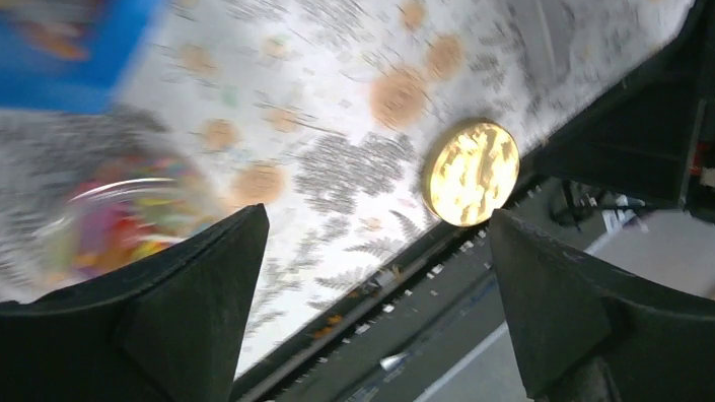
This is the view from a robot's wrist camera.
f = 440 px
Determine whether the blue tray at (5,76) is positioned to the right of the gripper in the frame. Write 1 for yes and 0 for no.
0

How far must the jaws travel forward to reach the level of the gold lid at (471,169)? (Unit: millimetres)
126mm ahead.

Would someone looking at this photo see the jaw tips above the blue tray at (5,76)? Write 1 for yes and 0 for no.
0.

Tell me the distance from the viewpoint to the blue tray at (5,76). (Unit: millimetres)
Roughly 137mm from the viewpoint.

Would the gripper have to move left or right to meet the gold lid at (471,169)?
I'd say right.

